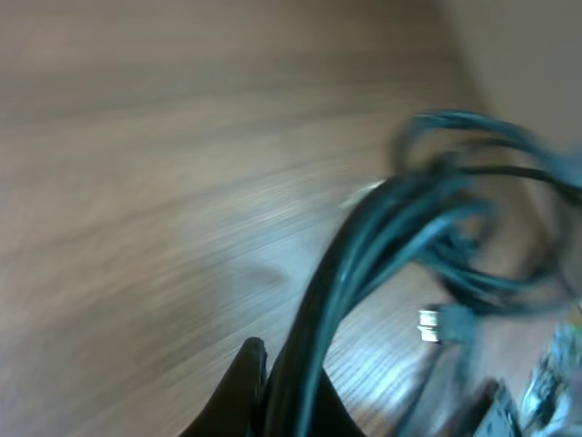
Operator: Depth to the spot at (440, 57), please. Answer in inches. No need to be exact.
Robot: 29 inches
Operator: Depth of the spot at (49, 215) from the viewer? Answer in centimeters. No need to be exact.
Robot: 30 centimeters
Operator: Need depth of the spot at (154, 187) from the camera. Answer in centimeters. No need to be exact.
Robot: 36 centimeters
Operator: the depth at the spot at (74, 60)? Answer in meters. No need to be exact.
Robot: 0.34 meters
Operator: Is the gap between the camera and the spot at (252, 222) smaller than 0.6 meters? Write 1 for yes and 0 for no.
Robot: 1
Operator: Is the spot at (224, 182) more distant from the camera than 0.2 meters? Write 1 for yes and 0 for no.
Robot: 1
